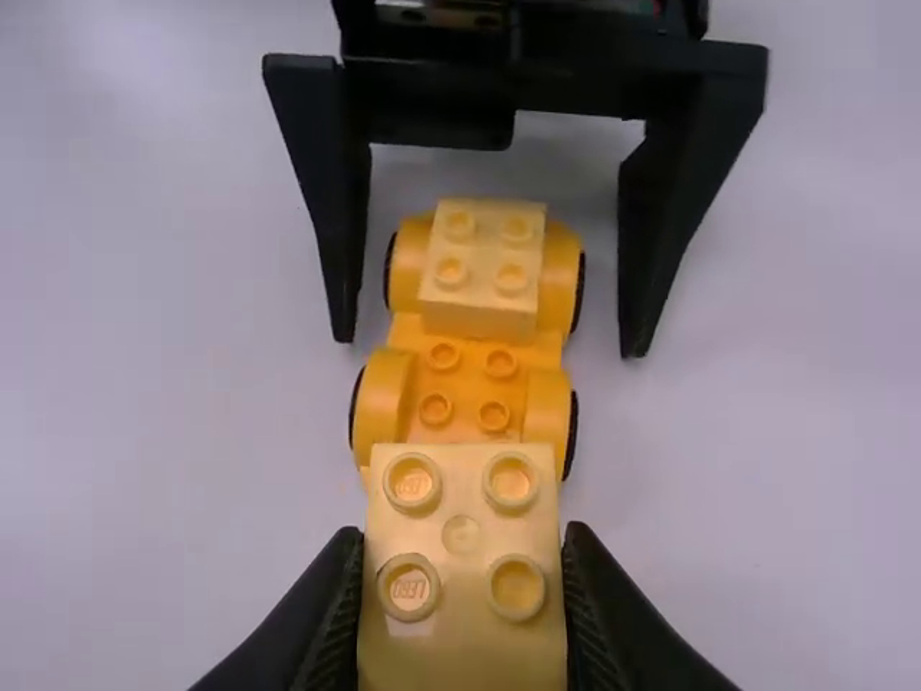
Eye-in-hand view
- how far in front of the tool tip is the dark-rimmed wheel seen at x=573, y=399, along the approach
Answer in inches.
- 2.5 in.
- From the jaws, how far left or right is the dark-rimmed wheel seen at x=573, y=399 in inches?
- Right by 1.2 in.
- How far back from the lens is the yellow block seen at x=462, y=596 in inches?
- 3.3 in.
